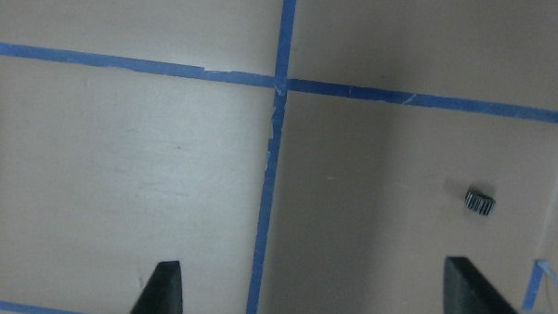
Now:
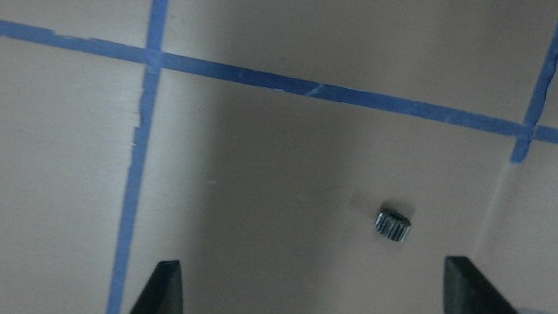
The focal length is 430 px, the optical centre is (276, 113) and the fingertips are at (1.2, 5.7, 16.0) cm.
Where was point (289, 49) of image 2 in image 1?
[387, 69]
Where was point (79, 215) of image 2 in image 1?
[225, 211]
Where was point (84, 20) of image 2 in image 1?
[227, 58]
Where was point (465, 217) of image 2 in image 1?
[537, 193]
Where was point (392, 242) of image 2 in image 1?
[479, 217]
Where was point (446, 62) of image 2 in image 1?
[512, 69]
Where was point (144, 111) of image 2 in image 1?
[275, 125]
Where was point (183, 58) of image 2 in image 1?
[304, 82]
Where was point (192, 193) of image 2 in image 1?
[315, 188]
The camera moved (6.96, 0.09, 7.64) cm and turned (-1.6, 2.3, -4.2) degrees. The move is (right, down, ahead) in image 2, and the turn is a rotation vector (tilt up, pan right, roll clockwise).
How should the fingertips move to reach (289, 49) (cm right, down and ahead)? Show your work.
In image 1: (387, 69)
Lens distortion: small
With the camera's turn undone = (387, 69) rotated by (1.6, -2.3, 4.2) degrees = (372, 65)
Disparity in x = 372 - 289 = 83 px
Pixels from centre = 372 - 276 = 96 px
Depth = (focal length · move right - pixels from centre · move ahead) / disparity = (430 · 6.96 - 96 · 7.64) / 83 = (2992.8 - 733.44) / 83 = 2259.36 / 83 = 27.2 cm
Right of the camera = (x - centre x) · depth / focal length = (289 - 276) · 27.2 / 430 = 0.8 cm
Down from the camera = (y - centre y) · depth / focal length = (49 - 113) · 27.2 / 430 = -4.0 cm
From the fingertips = (right, down, depth) - fingertips = (0.8, -4.0, 27.2) - (1.2, 5.7, 16.0) = (-0.4, -9.7, 11.2) cm
Between the fingers? no
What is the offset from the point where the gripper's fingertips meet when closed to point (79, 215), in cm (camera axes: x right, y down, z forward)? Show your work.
In image 1: (225, 211)
Lens distortion: small
With the camera's turn undone = (225, 211) rotated by (1.6, -2.3, 4.2) degrees = (201, 194)
Disparity in x = 201 - 79 = 122 px
Pixels from centre = 201 - 276 = -75 px
Depth = (focal length · move right - pixels from centre · move ahead) / disparity = (430 · 6.96 - (-75) · 7.64) / 122 = (2992.8 - (-573)) / 122 = 3565.8 / 122 = 29.2 cm
Right of the camera = (x - centre x) · depth / focal length = (79 - 276) · 29.2 / 430 = -13.4 cm
Down from the camera = (y - centre y) · depth / focal length = (215 - 113) · 29.2 / 430 = 6.9 cm
From the fingertips = (right, down, depth) - fingertips = (-13.4, 6.9, 29.2) - (1.2, 5.7, 16.0) = (-14.6, 1.2, 13.2) cm
Between the fingers? no
